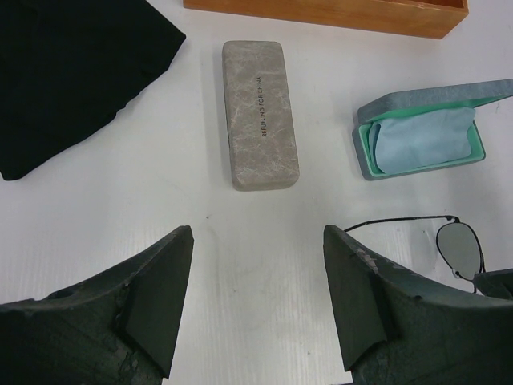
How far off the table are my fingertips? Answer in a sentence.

The drop is 0.177 m.

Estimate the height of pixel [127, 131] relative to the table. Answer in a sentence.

Its height is 0.000 m.

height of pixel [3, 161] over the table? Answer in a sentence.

It's 0.015 m up.

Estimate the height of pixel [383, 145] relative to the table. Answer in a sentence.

Its height is 0.017 m.

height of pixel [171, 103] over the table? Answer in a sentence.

Its height is 0.000 m.

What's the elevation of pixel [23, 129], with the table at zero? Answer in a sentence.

Its height is 0.021 m.

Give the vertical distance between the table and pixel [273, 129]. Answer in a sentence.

Its height is 0.034 m.

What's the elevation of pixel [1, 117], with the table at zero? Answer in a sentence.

Its height is 0.023 m.

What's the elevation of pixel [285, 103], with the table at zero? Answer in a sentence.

Its height is 0.033 m.

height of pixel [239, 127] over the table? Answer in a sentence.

Its height is 0.033 m.

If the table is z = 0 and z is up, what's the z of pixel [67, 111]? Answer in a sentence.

Its height is 0.027 m.

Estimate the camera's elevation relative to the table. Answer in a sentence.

It's 0.325 m up.

